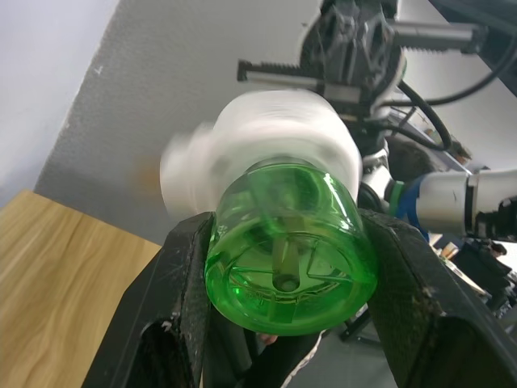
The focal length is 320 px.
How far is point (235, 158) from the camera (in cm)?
10.3
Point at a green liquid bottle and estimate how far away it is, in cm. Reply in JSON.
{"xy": [292, 267], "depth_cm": 7.9}
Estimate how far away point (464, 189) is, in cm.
27.5
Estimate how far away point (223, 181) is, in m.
0.106
